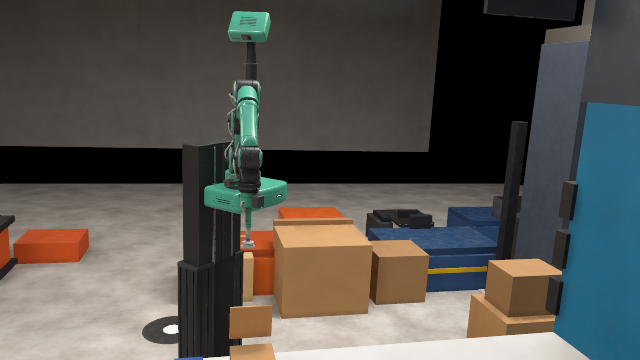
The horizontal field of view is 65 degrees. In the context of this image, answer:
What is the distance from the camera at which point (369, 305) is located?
12.419 feet

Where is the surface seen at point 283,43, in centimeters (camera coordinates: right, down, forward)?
(-79.5, -297.3, 1103.5)

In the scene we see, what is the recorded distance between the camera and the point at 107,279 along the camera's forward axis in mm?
4027

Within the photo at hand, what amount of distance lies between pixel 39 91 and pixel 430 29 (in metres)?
8.497

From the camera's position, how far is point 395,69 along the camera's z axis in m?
11.704

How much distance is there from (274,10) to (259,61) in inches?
44.13

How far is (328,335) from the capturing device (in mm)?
3316

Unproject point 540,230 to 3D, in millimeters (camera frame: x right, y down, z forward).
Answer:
(1548, 355, 3557)

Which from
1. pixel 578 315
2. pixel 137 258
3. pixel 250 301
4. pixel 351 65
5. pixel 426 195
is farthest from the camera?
pixel 351 65

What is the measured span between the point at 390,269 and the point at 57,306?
2377mm

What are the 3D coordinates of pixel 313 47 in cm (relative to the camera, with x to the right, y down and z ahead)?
(-14.4, -292.8, 1119.4)

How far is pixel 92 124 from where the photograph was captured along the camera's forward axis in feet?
34.537

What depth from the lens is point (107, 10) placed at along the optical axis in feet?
33.318

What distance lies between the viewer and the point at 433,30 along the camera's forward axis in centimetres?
1171.2

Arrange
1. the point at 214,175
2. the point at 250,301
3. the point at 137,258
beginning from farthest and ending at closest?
1. the point at 137,258
2. the point at 250,301
3. the point at 214,175

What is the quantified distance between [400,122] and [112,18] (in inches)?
260.60

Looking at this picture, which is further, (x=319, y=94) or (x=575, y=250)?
(x=319, y=94)

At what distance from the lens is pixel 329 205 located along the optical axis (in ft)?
21.977

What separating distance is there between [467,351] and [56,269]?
142.21 inches

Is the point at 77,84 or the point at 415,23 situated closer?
the point at 77,84

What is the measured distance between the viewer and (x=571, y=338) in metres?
2.180

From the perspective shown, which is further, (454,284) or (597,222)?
(454,284)

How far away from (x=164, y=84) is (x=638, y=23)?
9985mm
